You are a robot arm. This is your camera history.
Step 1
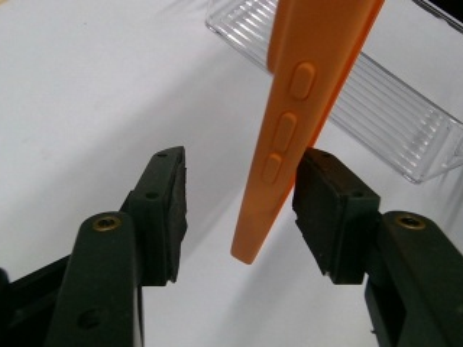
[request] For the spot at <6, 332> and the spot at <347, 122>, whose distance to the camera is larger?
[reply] The spot at <347, 122>
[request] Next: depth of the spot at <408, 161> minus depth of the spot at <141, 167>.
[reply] 0.048 meters
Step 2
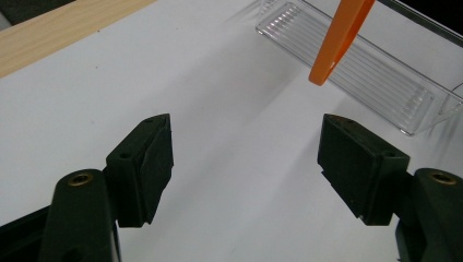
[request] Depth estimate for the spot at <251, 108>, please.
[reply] 0.280 meters
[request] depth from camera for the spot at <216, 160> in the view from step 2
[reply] 0.246 meters
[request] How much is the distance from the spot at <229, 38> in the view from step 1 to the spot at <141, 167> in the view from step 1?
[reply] 0.156 meters
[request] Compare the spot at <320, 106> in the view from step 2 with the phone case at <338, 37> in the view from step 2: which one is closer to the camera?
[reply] The phone case at <338, 37> in the view from step 2
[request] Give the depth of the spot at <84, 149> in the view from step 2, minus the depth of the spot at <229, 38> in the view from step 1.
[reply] -0.068 meters
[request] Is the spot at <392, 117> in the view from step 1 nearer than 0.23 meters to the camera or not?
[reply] Nope
